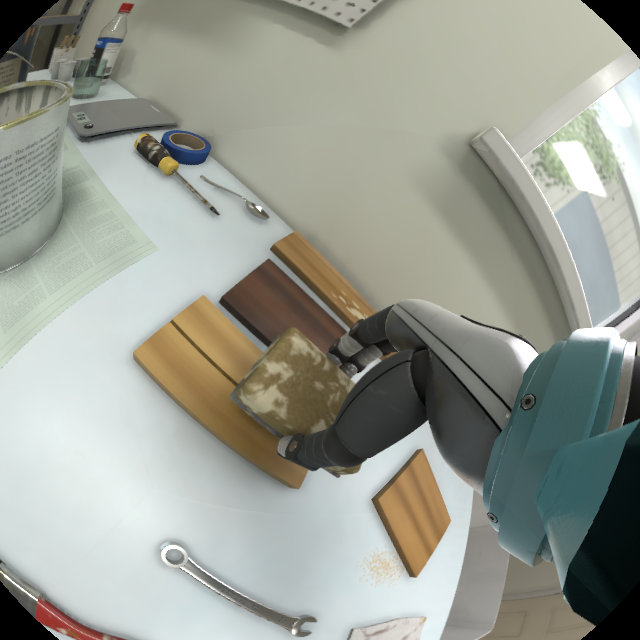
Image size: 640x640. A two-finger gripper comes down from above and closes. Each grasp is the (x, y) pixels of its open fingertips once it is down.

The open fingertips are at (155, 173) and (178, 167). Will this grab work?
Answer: Yes

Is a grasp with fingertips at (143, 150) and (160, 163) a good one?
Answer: No

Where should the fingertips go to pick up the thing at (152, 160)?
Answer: [[160, 179], [181, 170]]

